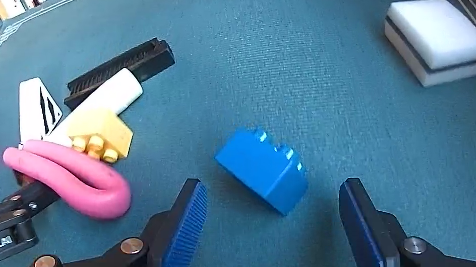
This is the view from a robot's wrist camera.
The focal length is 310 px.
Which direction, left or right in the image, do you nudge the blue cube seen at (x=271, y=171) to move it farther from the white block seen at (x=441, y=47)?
left

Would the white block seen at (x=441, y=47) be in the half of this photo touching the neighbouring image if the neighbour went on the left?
no

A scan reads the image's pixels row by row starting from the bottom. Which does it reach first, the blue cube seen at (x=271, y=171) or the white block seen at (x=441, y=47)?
the blue cube

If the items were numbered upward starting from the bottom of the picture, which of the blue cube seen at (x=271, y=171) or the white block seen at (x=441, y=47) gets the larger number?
the white block

